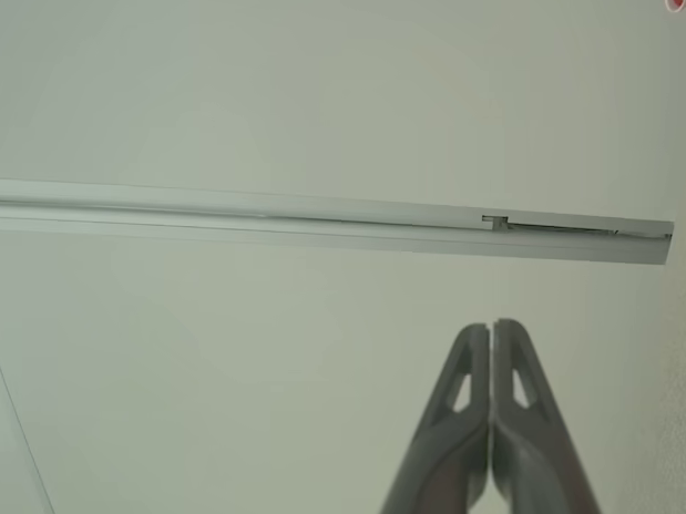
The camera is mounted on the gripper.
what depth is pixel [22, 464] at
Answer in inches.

It's 43.5 in away.

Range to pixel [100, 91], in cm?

Roughly 79.6 cm.

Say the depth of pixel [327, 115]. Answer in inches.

Approximately 28.8 in.

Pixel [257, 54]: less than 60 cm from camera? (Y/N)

N

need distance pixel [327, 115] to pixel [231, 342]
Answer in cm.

39.0 cm

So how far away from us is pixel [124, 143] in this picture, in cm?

Somewhere near 81.6 cm.

